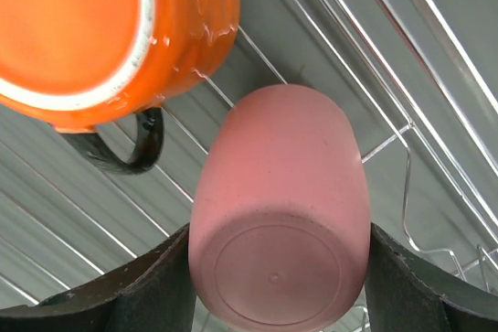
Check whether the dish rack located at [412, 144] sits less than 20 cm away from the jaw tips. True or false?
true
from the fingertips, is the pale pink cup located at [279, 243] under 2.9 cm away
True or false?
false
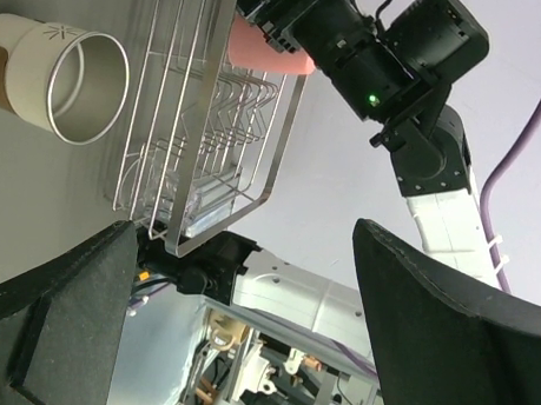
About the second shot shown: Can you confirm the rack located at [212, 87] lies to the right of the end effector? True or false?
false
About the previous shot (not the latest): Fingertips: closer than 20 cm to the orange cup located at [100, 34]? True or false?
true
